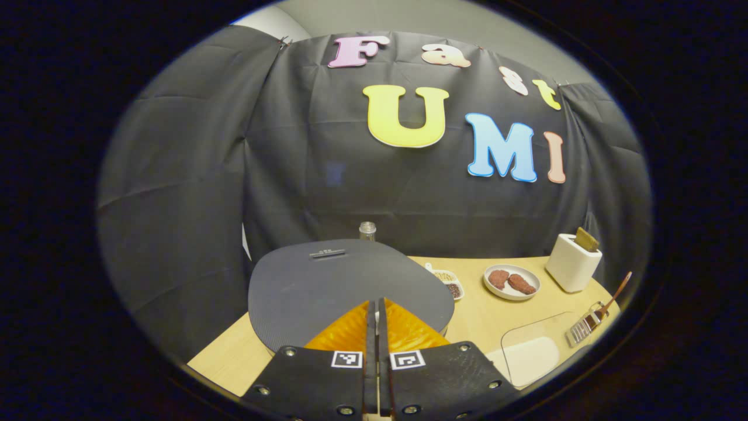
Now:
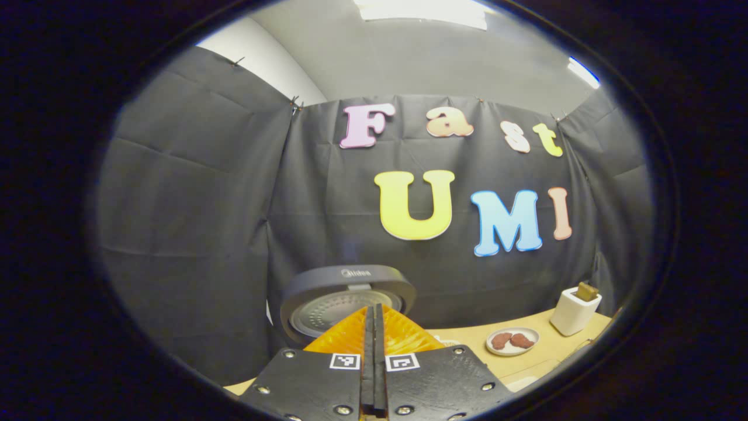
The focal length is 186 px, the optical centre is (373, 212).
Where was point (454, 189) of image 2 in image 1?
[448, 107]
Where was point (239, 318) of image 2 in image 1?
[214, 252]
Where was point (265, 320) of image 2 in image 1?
[241, 251]
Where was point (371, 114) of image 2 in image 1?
[363, 43]
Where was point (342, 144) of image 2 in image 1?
[331, 64]
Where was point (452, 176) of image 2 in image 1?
[446, 94]
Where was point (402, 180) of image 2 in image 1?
[393, 92]
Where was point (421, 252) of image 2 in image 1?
[410, 164]
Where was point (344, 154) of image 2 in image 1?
[332, 72]
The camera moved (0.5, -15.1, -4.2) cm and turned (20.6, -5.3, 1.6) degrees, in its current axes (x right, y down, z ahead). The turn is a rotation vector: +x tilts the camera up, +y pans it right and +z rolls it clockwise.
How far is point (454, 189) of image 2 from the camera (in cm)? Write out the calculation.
Match in image 1: (448, 107)
Lens distortion: too large to triangulate
Depth by eye ≈ 77.6 cm
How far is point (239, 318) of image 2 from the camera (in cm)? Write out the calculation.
Match in image 1: (214, 252)
Lens distortion: too large to triangulate
Depth by eye ≈ 54.7 cm
